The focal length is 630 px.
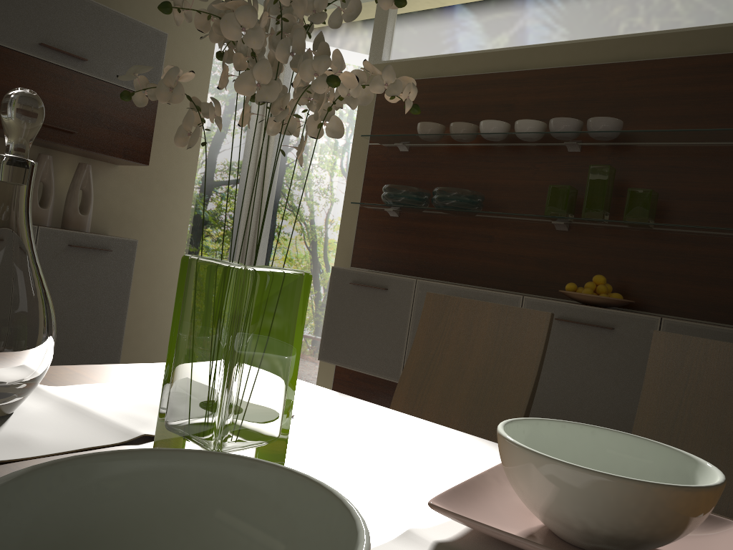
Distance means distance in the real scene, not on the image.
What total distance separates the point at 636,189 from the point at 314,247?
7.66 ft

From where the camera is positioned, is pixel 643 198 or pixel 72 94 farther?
pixel 72 94

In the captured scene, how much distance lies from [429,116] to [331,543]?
3.64 metres

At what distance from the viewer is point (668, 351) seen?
1329 millimetres

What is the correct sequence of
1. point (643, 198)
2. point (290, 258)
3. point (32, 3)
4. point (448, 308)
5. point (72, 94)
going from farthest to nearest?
point (290, 258)
point (72, 94)
point (32, 3)
point (643, 198)
point (448, 308)

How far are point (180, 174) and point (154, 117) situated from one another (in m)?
0.62

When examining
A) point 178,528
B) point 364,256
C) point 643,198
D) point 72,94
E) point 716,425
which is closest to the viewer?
point 178,528

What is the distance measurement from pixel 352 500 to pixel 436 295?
101 cm

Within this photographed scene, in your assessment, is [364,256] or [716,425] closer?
[716,425]

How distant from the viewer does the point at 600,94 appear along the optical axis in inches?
126

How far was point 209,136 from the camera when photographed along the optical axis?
181 inches

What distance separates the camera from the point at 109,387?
3.50ft

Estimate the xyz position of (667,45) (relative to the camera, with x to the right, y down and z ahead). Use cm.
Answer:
(145, -111, 306)

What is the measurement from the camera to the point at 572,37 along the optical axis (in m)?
3.49

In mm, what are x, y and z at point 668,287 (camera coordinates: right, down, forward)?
(1397, 58, 2932)

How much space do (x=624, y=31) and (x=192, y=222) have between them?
3.02 metres

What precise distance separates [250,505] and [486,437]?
43.0 inches

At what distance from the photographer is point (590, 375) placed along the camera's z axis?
2.78 metres

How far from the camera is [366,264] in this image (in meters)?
4.05

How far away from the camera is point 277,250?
4.80m

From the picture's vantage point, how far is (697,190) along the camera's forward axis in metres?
2.89

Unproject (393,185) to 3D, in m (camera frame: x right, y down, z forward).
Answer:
(0.15, -0.50, 3.59)

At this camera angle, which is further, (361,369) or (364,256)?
(364,256)
